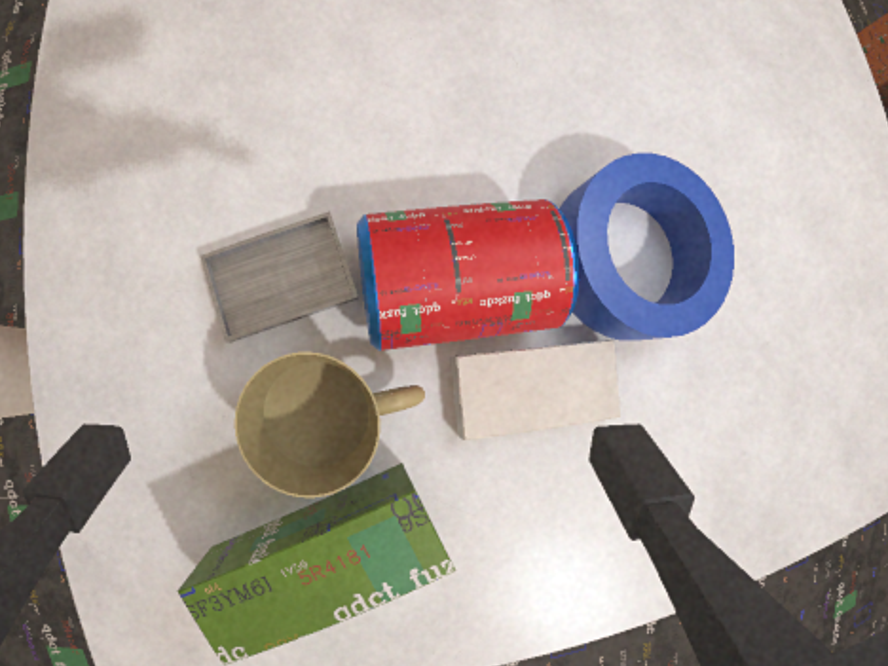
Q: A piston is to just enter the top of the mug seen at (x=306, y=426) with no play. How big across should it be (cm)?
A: Approximately 7 centimeters.
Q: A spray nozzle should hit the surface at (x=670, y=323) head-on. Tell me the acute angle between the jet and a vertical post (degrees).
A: Approximately 0 degrees.
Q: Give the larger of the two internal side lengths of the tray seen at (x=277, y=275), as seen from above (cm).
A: Approximately 8 centimeters.
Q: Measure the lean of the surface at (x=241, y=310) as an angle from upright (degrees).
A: Approximately 90 degrees.
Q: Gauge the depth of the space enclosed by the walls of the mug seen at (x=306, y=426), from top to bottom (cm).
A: Approximately 6 centimeters.
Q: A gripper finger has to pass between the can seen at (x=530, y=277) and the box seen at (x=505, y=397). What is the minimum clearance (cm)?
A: Approximately 1 centimeter.
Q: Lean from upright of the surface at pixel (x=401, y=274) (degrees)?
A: Approximately 86 degrees.
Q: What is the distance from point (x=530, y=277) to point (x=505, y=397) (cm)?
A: Approximately 8 centimeters.
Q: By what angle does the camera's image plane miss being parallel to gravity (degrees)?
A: Approximately 80 degrees.
